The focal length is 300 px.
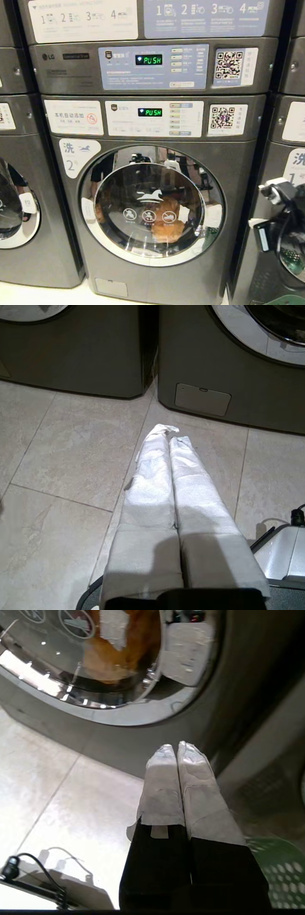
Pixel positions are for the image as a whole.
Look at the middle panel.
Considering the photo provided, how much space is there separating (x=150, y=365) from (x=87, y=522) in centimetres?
61.1

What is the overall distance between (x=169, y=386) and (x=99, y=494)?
43.0 centimetres

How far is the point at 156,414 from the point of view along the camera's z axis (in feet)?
3.771

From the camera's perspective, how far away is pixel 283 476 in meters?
1.019

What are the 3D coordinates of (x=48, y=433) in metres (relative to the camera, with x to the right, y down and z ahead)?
(-0.404, -0.092, 1.154)

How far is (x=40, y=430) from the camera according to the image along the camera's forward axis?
116.5 centimetres

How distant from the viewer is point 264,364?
82.1cm

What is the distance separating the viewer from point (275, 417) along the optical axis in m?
1.010

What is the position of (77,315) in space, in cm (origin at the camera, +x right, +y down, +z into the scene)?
(-21.6, -40.3, 85.2)

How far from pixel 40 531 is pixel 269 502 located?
2.435ft

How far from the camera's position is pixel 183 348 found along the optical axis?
33.48 inches

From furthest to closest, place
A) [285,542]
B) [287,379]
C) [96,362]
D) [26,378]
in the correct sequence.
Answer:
[26,378], [96,362], [287,379], [285,542]

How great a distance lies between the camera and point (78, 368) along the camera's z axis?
106.8 centimetres

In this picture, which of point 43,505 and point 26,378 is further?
point 26,378

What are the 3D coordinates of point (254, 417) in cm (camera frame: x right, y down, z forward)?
(33.9, -13.6, 103.6)

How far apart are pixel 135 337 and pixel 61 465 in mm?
511

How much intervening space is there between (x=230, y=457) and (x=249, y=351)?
38.4 centimetres

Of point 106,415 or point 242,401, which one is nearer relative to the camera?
point 242,401

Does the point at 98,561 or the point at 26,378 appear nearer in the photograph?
the point at 98,561

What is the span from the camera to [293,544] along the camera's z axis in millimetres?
599

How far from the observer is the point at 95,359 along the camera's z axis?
1005 mm

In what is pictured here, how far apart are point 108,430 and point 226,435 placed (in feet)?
1.406

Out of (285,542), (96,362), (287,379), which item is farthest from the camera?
(96,362)
